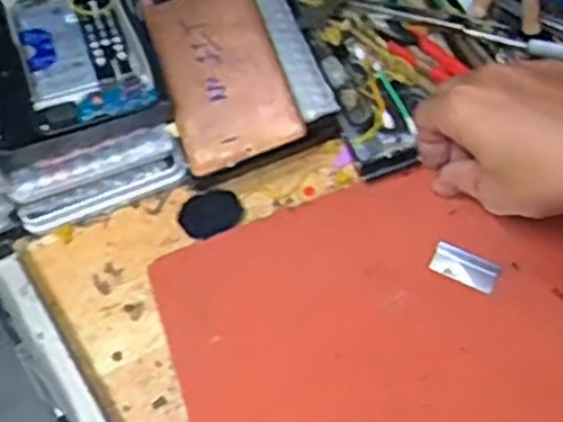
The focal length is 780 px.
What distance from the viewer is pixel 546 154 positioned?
1.230 ft

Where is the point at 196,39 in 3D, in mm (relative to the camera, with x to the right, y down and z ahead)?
(-54, -110, 503)

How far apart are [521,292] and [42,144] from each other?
293 mm

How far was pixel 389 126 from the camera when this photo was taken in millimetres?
499

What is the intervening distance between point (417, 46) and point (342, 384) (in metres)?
0.229

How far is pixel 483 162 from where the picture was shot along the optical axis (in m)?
0.402

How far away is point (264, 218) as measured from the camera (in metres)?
0.485

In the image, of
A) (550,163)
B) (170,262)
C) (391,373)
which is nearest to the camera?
(550,163)

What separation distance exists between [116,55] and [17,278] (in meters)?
0.145

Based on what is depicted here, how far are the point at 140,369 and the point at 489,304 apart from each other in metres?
0.198

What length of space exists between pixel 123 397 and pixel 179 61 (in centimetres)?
20.4

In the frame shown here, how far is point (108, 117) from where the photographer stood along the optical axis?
47.9 centimetres

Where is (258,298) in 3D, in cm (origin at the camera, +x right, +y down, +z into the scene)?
(-1.3, 5.0, 45.8)

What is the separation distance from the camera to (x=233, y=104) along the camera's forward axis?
18.95 inches

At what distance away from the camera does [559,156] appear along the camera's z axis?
1.219ft

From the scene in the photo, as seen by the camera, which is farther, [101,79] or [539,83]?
[101,79]

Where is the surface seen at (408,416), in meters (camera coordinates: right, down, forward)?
(0.067, 0.108, 0.419)

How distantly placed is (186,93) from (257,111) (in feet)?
0.163

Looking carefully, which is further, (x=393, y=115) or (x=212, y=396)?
(x=393, y=115)

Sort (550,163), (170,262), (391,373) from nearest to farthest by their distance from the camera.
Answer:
1. (550,163)
2. (391,373)
3. (170,262)

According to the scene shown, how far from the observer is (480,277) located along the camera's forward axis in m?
0.446

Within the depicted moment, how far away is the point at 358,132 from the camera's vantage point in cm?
49.9

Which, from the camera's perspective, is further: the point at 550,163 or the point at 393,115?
the point at 393,115
